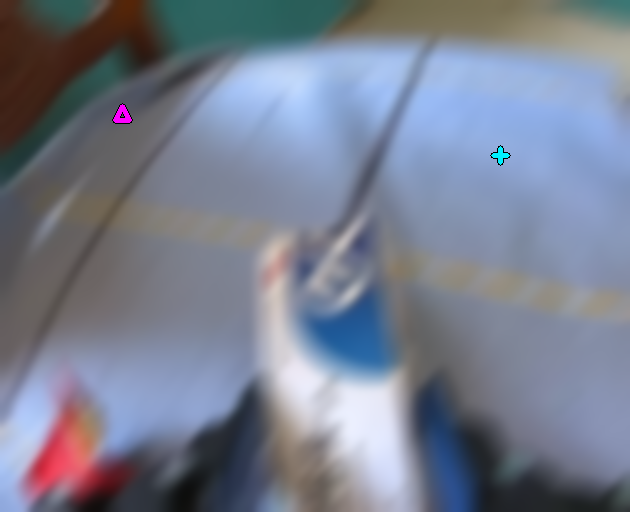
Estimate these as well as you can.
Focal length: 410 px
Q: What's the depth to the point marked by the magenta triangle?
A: Approximately 32.4 centimetres.
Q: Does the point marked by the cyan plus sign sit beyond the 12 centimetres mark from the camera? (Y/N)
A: Y.
